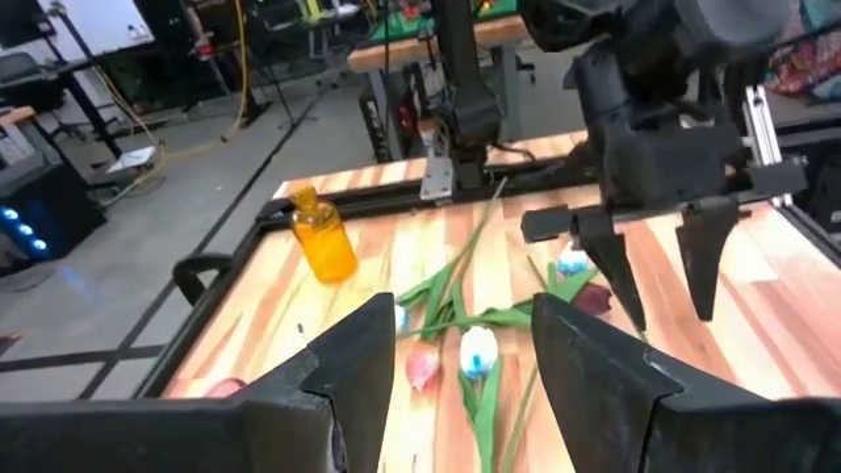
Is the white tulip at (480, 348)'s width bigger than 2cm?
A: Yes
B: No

A

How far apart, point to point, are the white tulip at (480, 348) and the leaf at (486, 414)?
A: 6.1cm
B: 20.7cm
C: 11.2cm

A

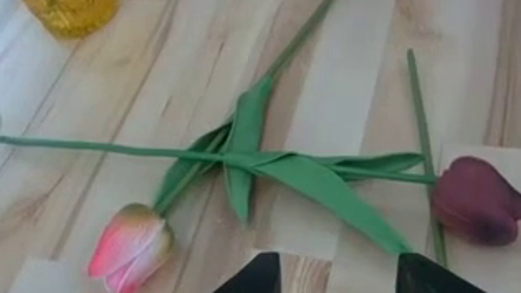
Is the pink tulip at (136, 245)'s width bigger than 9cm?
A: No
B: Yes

A

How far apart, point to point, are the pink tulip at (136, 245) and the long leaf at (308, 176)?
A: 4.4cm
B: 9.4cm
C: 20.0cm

B

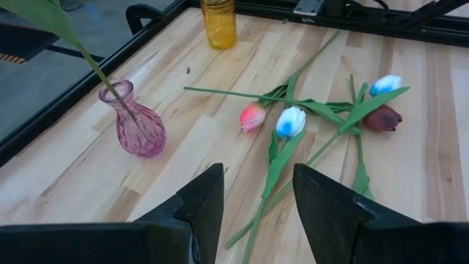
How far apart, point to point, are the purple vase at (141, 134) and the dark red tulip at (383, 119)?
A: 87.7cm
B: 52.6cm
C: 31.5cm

C

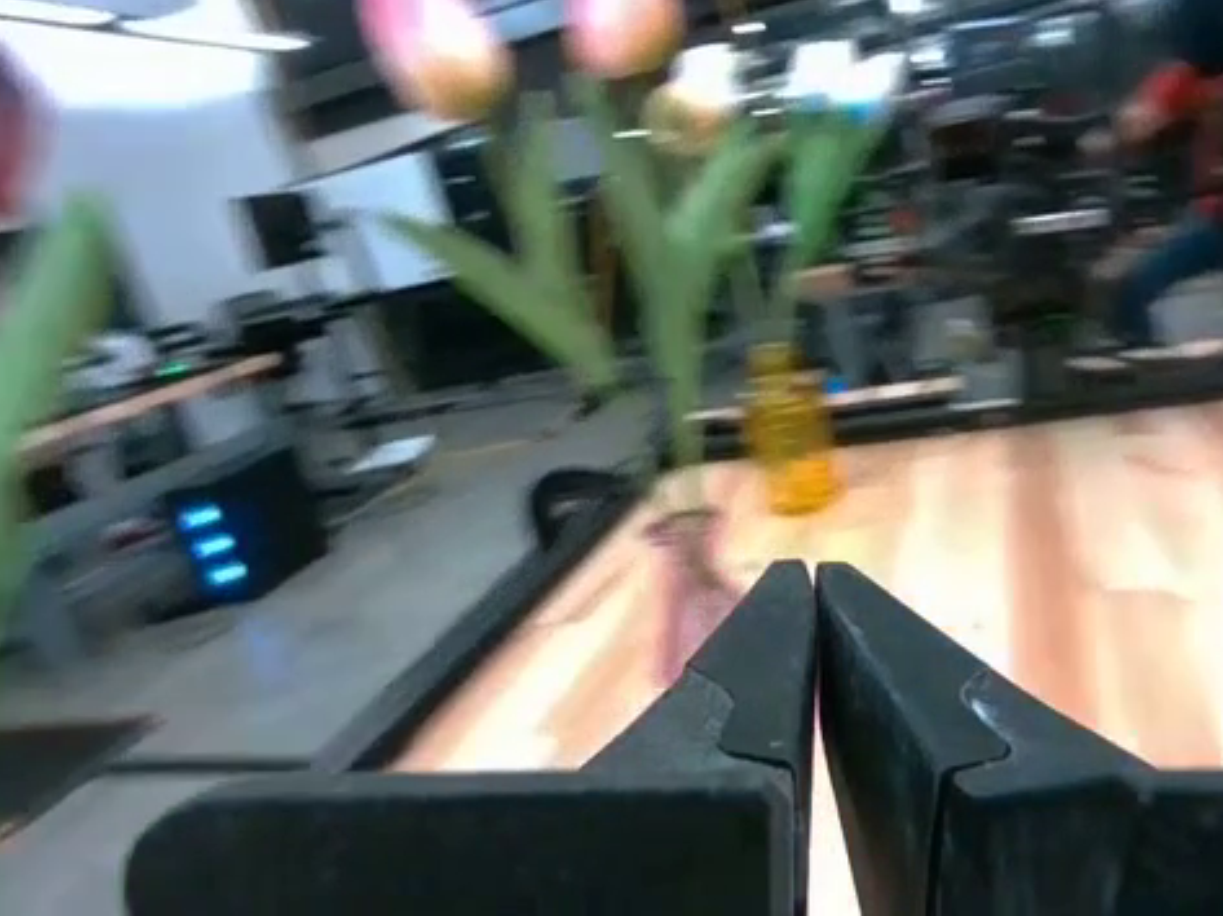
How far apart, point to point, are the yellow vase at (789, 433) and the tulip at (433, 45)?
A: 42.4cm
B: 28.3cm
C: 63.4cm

A

